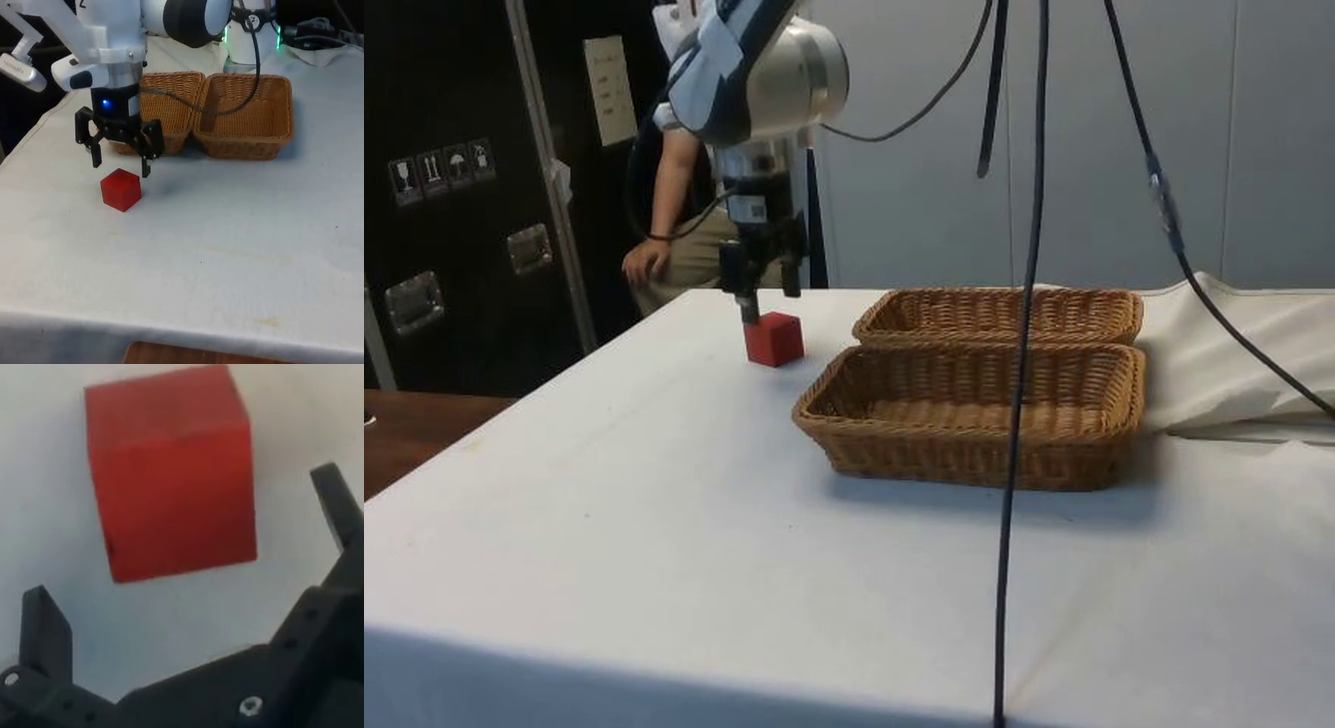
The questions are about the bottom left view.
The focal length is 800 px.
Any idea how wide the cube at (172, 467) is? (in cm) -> 4.7 cm
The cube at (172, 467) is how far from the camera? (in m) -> 0.239 m
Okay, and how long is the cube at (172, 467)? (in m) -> 0.067 m
